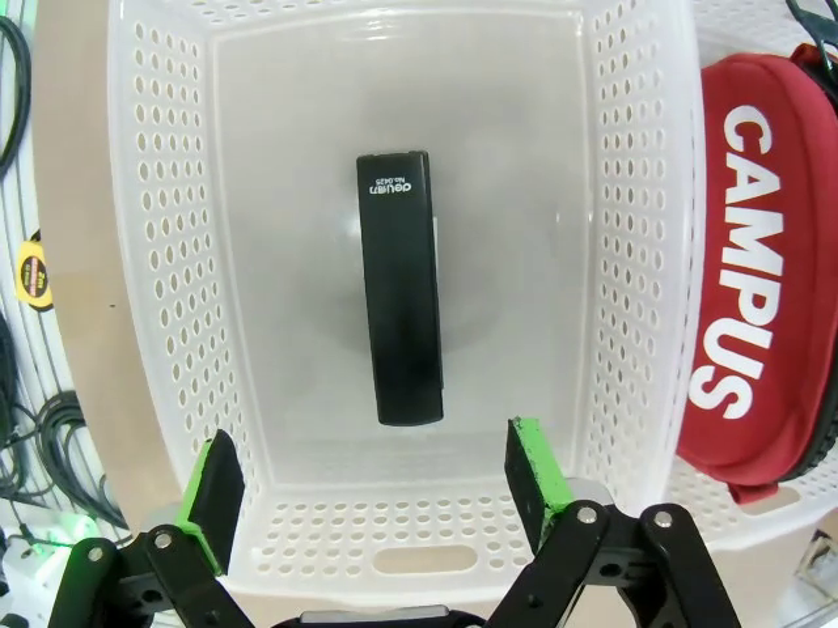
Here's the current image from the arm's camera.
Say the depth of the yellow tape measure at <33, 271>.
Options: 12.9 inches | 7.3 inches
12.9 inches
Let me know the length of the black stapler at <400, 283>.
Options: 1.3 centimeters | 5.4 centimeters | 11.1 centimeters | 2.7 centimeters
11.1 centimeters
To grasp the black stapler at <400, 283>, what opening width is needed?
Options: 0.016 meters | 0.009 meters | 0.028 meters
0.028 meters
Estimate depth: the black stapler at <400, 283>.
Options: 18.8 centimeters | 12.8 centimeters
18.8 centimeters
